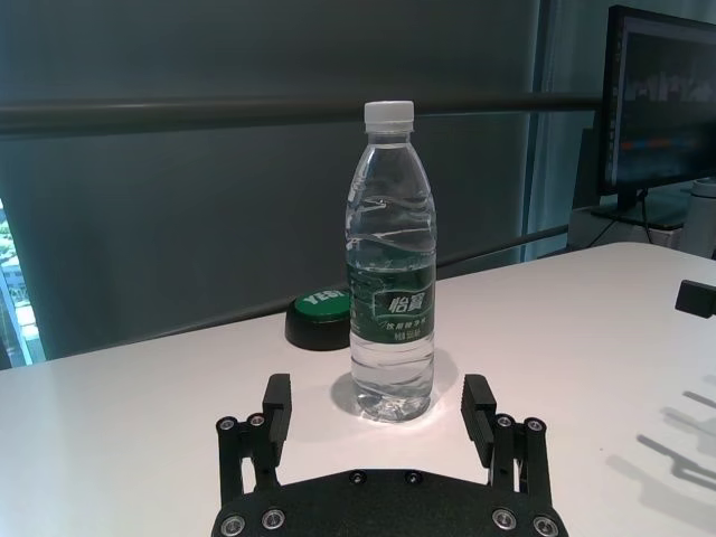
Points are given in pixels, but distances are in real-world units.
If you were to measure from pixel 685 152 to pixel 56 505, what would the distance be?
51.32 inches

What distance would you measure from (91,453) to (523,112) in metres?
1.022

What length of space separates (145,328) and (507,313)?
72.9 centimetres

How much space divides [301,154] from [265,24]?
0.854ft

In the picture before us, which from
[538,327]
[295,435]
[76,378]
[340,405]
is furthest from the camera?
[538,327]

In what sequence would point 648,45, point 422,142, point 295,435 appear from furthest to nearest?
point 422,142, point 648,45, point 295,435

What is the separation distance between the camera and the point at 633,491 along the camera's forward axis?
0.259 metres

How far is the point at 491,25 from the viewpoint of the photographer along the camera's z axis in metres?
1.126

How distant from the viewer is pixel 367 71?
3.239 ft

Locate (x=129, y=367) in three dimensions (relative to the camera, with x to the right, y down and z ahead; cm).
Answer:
(-20.9, 9.3, 40.5)

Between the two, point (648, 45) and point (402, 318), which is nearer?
point (402, 318)

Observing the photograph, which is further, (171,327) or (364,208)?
(171,327)

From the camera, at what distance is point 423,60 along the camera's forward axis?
3.455 ft

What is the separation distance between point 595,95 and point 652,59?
0.238 m

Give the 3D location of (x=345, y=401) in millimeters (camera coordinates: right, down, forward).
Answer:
(-7, 107, 350)

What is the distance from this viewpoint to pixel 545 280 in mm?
577

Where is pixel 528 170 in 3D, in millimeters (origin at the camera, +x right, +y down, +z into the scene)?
(544, -303, 1361)

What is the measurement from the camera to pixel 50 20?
688 mm

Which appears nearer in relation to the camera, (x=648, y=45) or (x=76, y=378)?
(x=76, y=378)

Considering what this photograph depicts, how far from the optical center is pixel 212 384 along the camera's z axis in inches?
14.89

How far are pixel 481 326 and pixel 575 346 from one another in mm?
91

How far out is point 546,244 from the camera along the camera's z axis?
1331mm

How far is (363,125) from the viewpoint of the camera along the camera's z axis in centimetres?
101.8
